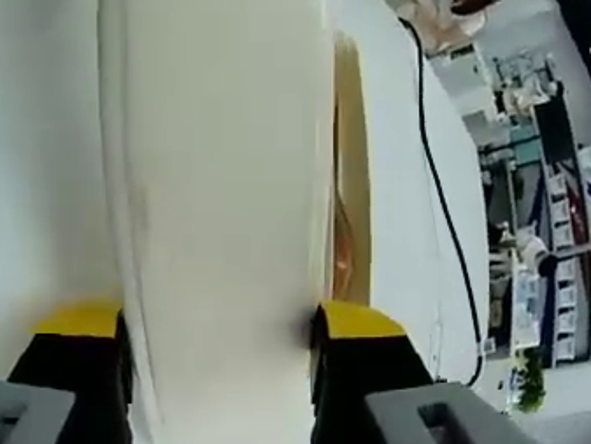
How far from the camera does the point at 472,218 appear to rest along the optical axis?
72.2 cm

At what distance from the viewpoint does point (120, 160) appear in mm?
74

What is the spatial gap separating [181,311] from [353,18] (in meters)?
0.347

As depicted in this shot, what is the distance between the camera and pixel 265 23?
0.071 metres

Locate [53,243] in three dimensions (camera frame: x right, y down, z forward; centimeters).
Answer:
(-7.6, 1.0, 10.0)

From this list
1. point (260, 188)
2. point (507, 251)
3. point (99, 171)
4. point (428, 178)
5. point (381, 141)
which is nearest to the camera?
point (260, 188)

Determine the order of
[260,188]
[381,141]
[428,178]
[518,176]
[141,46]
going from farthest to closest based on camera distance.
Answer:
[518,176]
[428,178]
[381,141]
[260,188]
[141,46]

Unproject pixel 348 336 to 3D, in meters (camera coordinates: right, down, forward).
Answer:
(0.015, 0.031, 0.097)

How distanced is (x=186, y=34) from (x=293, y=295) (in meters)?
0.073

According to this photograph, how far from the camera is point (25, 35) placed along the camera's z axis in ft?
0.297

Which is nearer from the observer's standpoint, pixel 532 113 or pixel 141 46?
pixel 141 46

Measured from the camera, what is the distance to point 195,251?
88 mm

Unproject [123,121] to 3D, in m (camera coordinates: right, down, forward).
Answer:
(-0.036, -0.021, 0.070)

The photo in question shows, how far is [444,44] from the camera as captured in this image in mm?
2065

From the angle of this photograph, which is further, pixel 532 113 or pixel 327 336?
pixel 532 113

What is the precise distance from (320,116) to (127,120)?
0.145ft

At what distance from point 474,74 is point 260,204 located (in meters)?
3.472

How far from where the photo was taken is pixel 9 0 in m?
0.083

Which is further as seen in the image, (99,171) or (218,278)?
(99,171)

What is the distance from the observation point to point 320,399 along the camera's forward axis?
0.085m

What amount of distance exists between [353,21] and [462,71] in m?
3.130

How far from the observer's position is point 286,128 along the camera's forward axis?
0.083 metres

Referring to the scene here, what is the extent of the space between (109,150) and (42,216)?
0.049 meters
